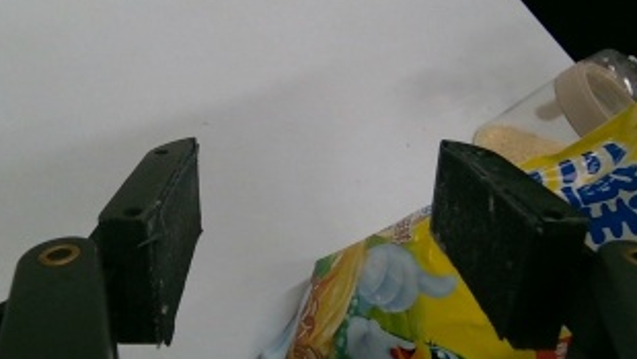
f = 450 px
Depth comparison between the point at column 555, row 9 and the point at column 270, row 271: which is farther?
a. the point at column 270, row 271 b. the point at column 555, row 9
b
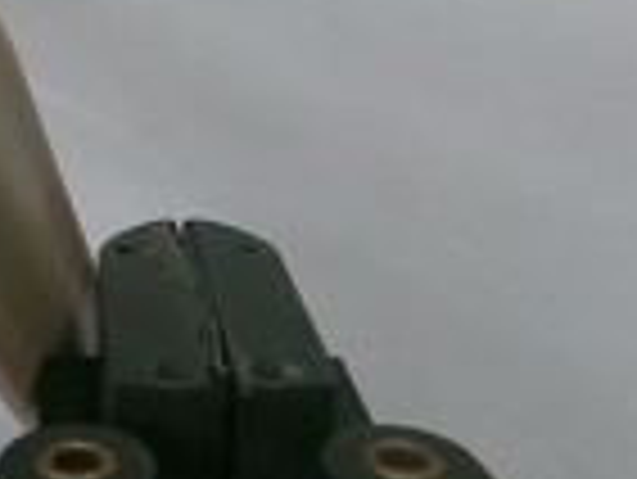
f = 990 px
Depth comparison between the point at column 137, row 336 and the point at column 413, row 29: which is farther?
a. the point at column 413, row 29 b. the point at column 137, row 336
a
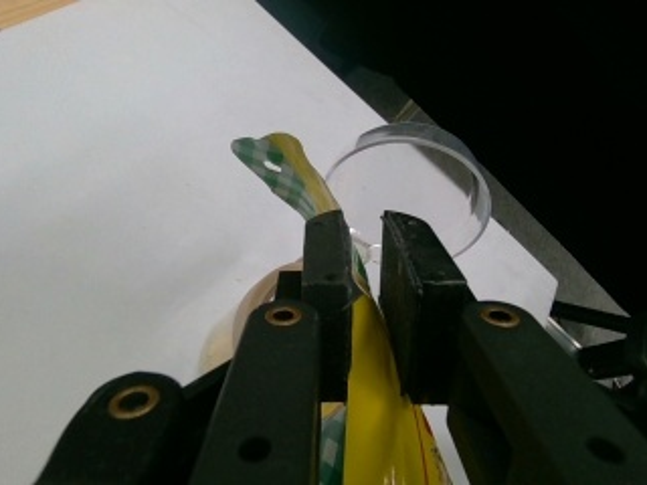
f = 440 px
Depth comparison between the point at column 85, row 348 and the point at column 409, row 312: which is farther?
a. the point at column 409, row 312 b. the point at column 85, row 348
b
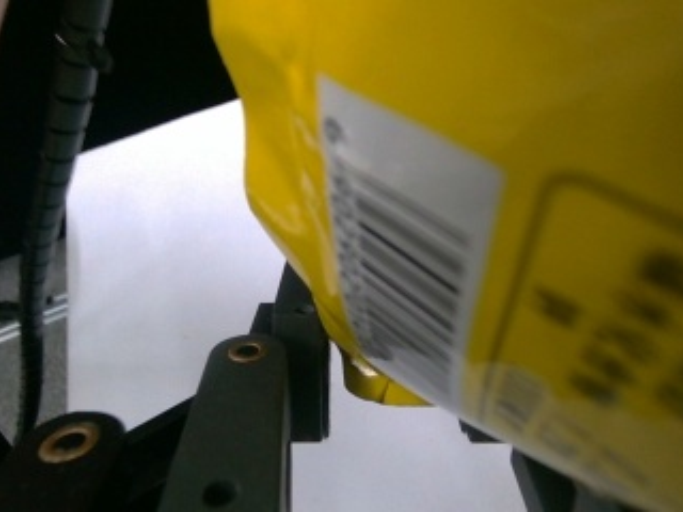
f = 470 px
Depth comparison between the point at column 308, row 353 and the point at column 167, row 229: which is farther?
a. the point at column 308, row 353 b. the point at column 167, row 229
b
